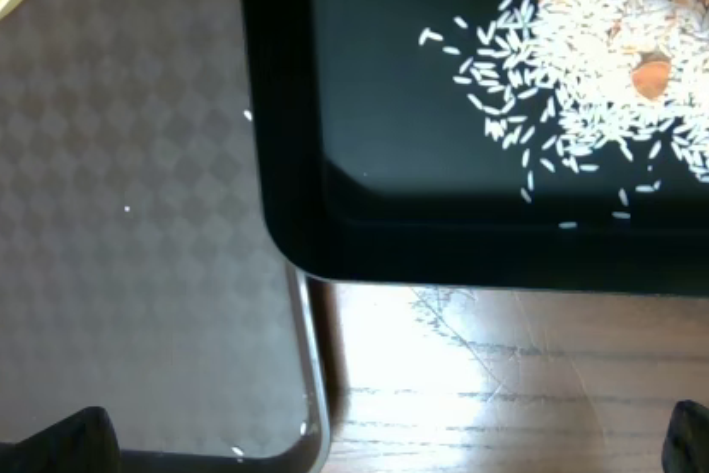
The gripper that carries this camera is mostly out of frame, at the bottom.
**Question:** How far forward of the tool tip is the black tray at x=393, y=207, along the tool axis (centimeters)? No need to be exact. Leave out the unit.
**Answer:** 14

